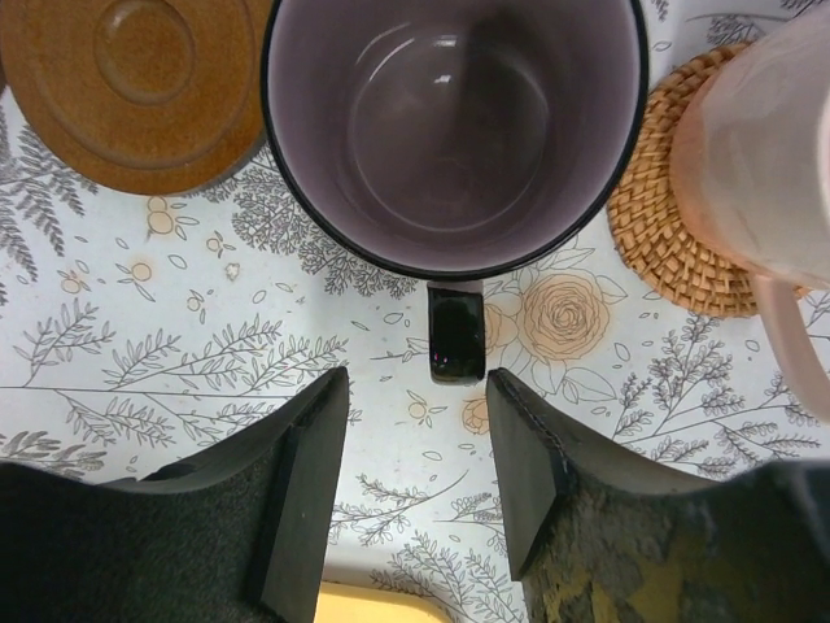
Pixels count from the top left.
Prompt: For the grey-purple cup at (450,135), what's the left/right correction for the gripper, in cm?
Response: Right: 1.2 cm

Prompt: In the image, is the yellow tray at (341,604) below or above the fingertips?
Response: Below

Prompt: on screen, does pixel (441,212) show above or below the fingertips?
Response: Above

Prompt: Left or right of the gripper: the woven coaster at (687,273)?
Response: Right

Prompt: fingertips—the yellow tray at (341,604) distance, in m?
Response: About 0.164 m

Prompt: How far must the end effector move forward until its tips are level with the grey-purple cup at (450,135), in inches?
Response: About 3.8 in

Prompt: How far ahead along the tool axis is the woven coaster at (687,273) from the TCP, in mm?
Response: About 67 mm

